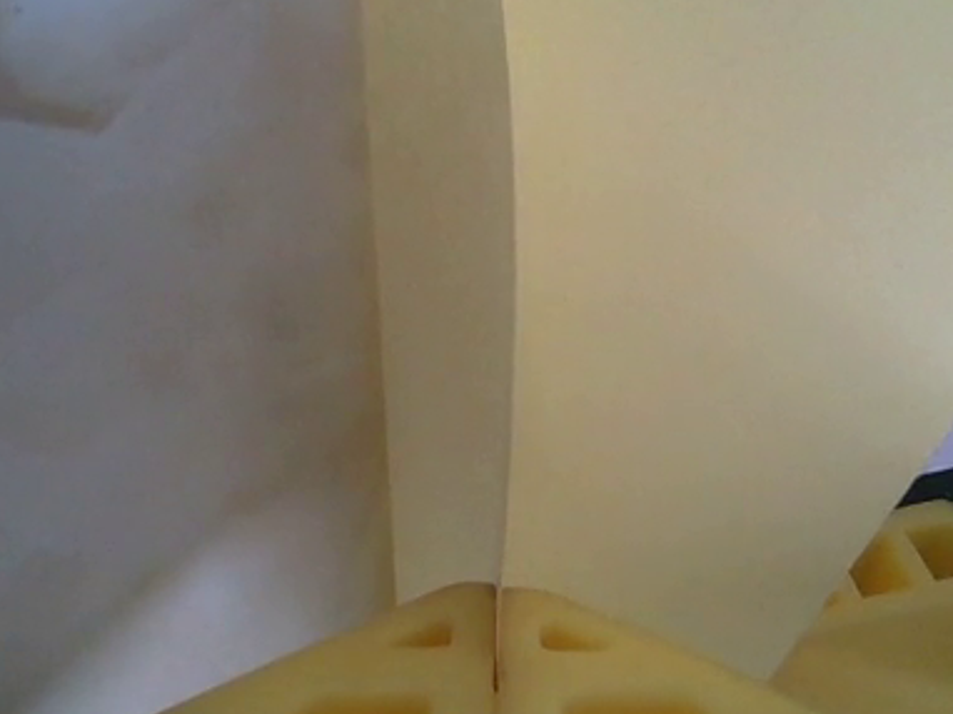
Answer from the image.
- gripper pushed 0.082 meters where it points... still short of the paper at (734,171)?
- no
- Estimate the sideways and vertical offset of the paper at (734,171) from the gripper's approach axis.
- right by 0.027 meters and up by 0.033 meters
